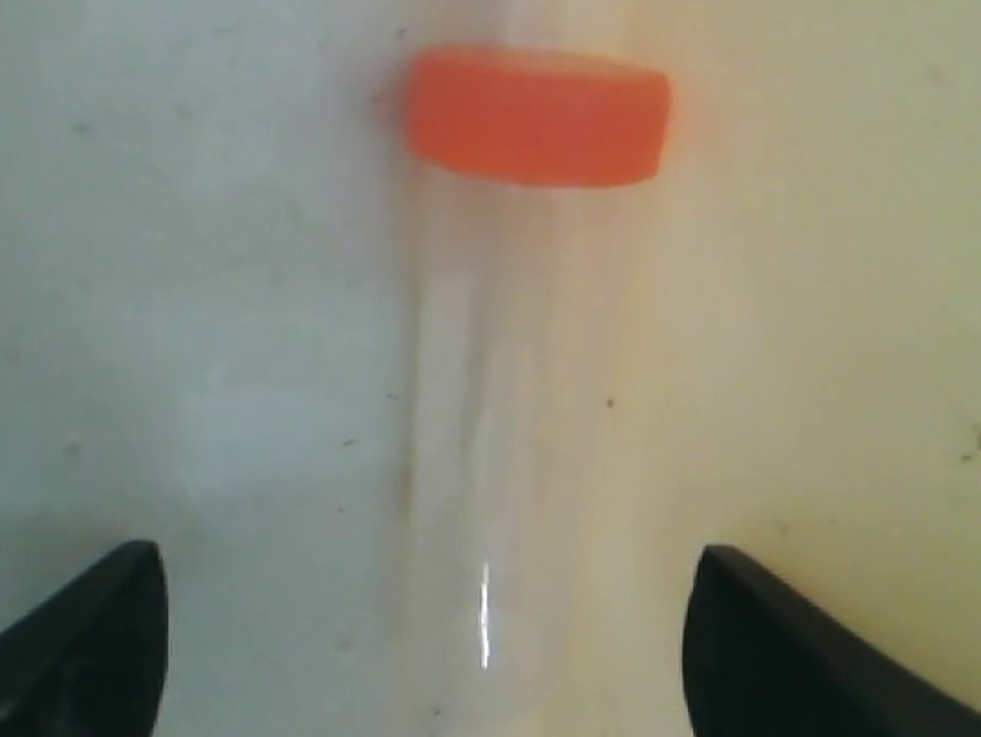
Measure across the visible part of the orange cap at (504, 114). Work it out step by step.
Real size ≈ 3.5 cm
Edge pixels: (407, 106), (664, 128)
Size in the image = sqrt((664 - 407)^2 + (128 - 106)^2) = 258 px
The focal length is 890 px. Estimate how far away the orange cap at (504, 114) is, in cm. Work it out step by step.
Depth = focal length * real size / size in the image = 890 * 3.5 / 258 = 12.1 cm
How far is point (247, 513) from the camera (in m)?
0.138
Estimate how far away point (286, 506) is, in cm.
14.1
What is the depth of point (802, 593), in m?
0.115
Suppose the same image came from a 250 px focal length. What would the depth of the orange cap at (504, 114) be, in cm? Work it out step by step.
Depth = focal length * real size / size in the image = 250 * 3.5 / 258 = 3.4 cm
